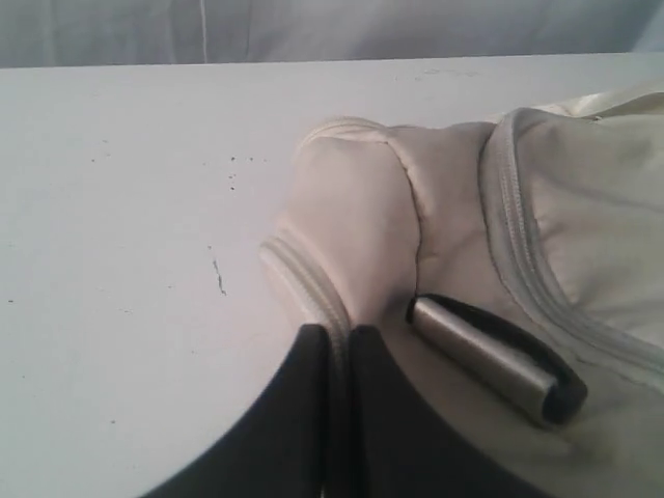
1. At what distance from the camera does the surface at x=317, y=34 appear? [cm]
61.0
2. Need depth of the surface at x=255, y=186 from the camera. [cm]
42.7
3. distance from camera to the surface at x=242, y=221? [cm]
39.6
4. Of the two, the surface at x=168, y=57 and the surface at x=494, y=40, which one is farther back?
surface at x=494, y=40
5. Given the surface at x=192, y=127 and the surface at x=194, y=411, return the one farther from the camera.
surface at x=192, y=127
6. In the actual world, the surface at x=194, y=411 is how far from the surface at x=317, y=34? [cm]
46.6
